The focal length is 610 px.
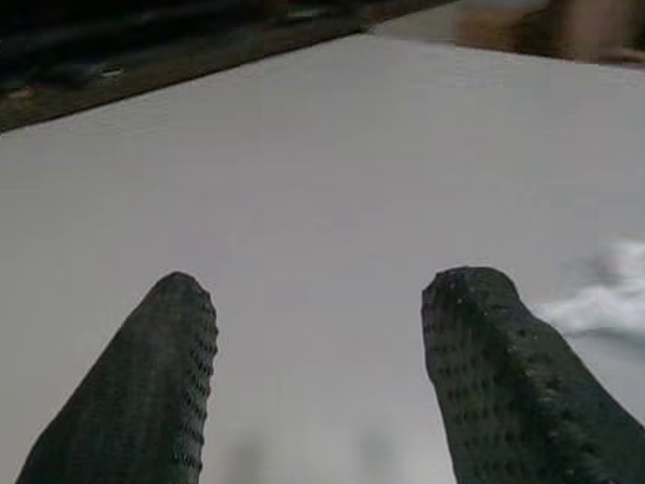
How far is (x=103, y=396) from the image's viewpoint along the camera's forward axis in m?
0.066

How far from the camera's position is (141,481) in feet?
0.192

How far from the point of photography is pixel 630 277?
0.310 m

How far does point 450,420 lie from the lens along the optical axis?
9.4 centimetres

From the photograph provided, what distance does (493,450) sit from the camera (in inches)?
3.01

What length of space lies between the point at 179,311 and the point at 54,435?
0.025 metres

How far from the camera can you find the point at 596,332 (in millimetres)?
278

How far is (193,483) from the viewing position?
3.01 inches

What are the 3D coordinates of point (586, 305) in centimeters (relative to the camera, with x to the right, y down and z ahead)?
(12.1, 3.0, 29.1)

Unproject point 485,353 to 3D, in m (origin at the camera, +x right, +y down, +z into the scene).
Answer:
(0.021, 0.014, 0.079)

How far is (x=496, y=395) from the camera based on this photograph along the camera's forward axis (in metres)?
0.075

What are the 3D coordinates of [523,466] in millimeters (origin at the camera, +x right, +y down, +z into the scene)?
(22, 25, 68)

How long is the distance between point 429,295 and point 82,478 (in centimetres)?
6.7

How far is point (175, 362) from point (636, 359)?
0.243 m

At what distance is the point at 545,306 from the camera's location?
294 mm
